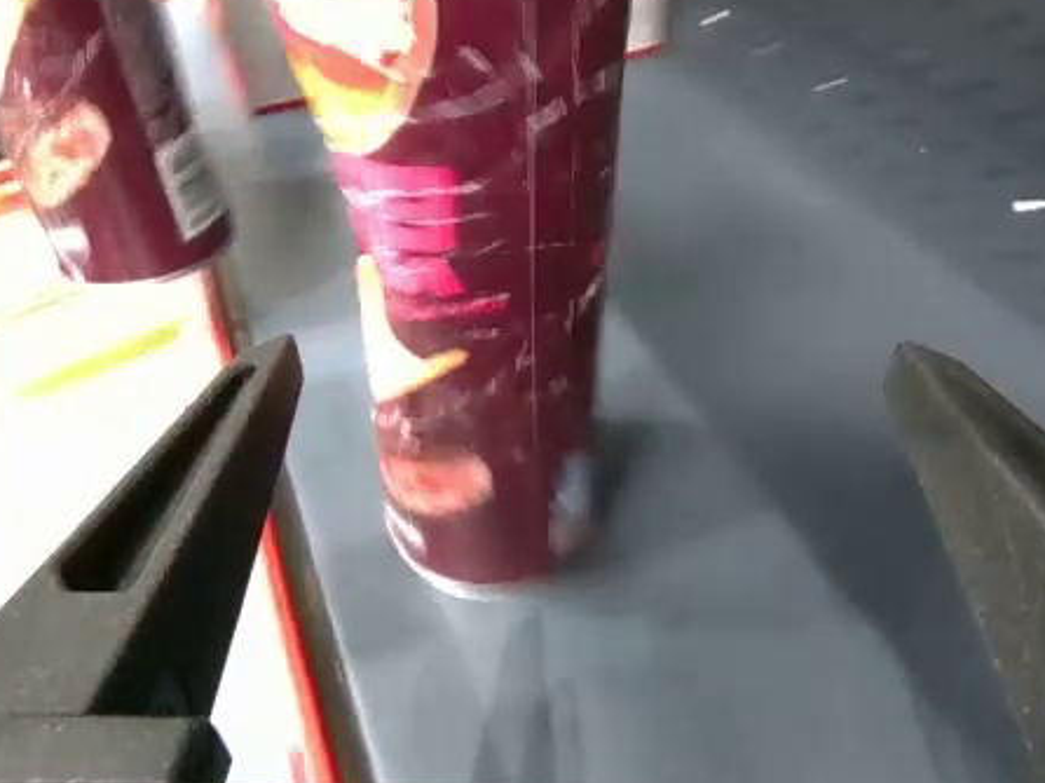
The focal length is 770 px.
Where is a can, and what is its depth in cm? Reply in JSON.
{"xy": [57, 31], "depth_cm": 22.7}
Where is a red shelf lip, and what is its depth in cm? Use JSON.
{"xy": [317, 772], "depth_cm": 19.7}
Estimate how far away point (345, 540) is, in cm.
24.6
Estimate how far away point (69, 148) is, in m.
0.246
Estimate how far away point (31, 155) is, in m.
0.248
